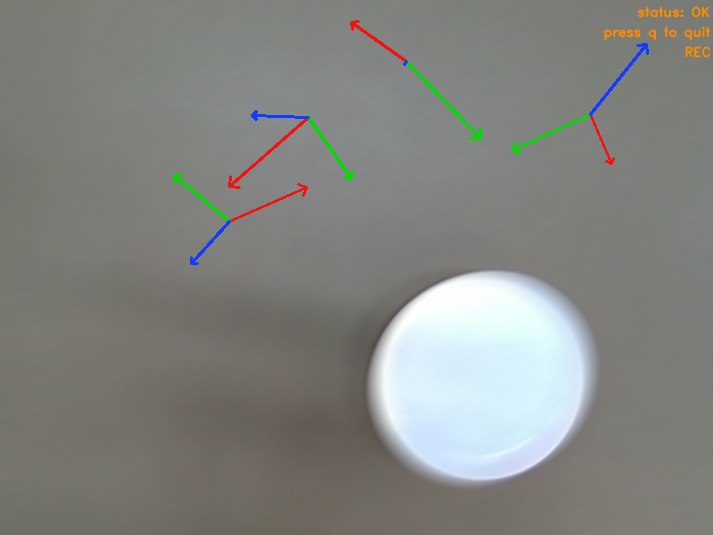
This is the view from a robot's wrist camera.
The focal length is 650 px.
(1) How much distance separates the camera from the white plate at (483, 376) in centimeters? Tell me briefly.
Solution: It's 57.3 cm away.
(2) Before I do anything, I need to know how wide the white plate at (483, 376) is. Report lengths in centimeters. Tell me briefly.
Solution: Best guess: 18.9 cm.
